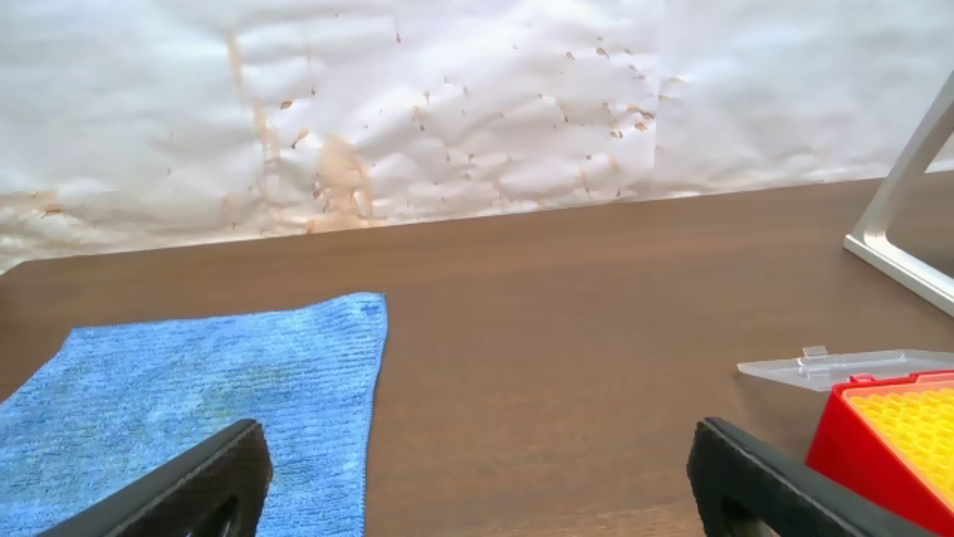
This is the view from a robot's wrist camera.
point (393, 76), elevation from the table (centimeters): 18
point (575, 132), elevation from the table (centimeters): 9
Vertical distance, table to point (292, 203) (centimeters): 4
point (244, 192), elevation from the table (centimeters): 6
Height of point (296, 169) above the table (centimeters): 8
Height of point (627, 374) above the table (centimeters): 0
